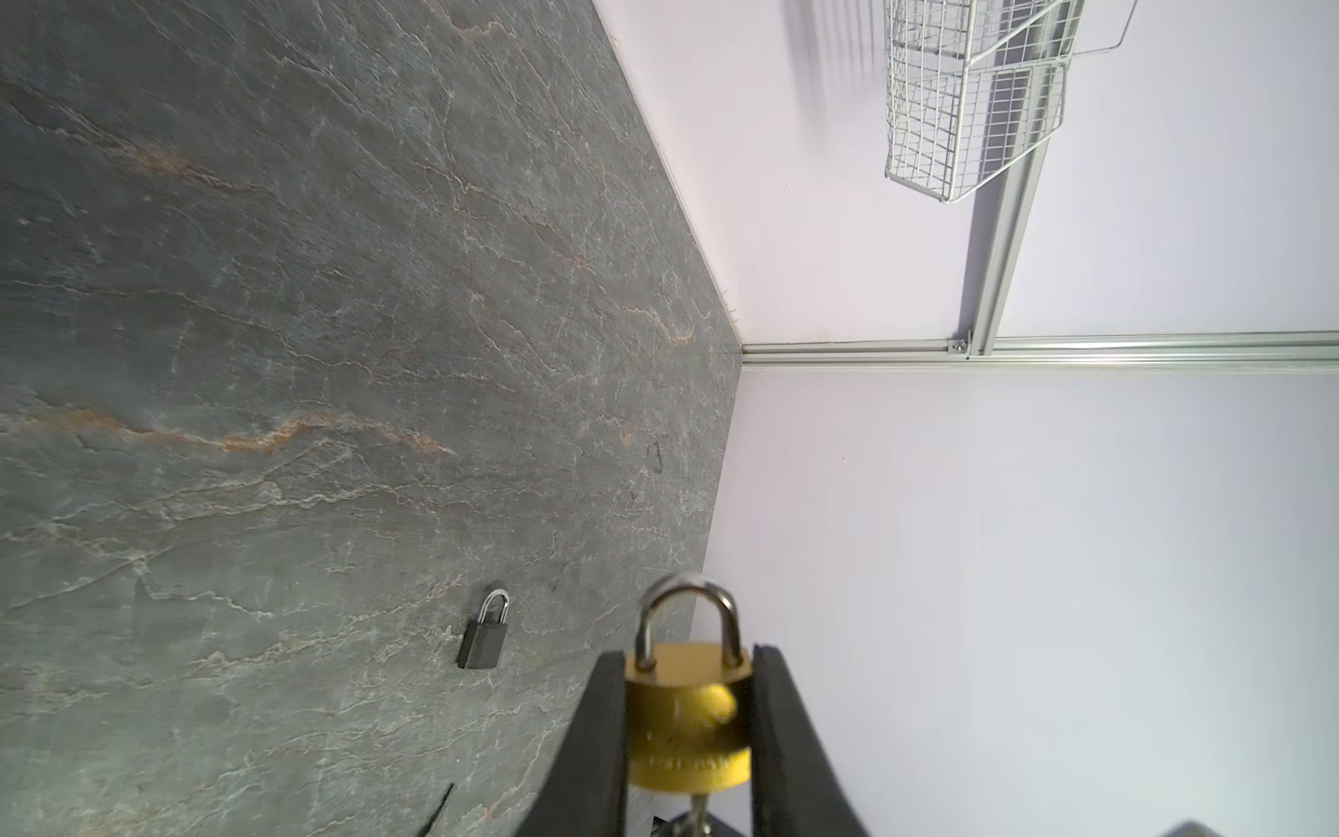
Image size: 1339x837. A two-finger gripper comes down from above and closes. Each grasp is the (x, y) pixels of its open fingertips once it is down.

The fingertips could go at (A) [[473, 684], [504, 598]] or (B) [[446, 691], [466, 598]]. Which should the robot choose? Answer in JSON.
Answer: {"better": "A", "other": "slips"}

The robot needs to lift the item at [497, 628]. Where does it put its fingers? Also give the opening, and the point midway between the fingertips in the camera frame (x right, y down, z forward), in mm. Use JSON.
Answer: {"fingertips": [[471, 684], [490, 598]], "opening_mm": 56, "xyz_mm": [-144, 156, 343]}

